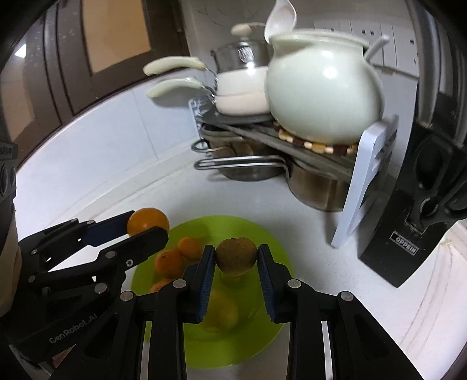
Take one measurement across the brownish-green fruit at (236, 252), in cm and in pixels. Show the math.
Real span ≈ 2.6 cm
Edges: (235, 237), (238, 276)
Span in pixels = √((238 - 235)² + (276 - 237)²) = 39 px
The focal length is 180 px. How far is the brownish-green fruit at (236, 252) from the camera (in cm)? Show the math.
Distance from the camera = focal length · real span / span in pixels = 180 · 2.6 / 39 = 12.0 cm
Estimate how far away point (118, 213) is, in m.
0.375
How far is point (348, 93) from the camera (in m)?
0.120
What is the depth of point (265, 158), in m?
0.309
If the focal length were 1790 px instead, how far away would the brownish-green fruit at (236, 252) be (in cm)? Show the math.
Distance from the camera = focal length · real span / span in pixels = 1790 · 2.6 / 39 = 119.3 cm
